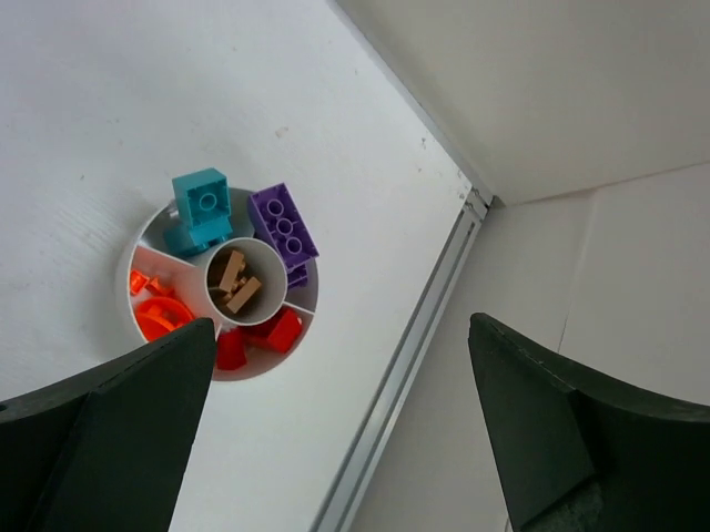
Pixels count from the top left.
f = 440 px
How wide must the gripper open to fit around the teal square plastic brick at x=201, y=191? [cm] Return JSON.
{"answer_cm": 3.6}
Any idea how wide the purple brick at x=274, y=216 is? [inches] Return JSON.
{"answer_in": 1.5}
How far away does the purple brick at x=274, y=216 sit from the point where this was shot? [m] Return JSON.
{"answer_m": 0.335}
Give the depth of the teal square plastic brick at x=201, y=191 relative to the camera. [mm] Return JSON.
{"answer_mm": 299}
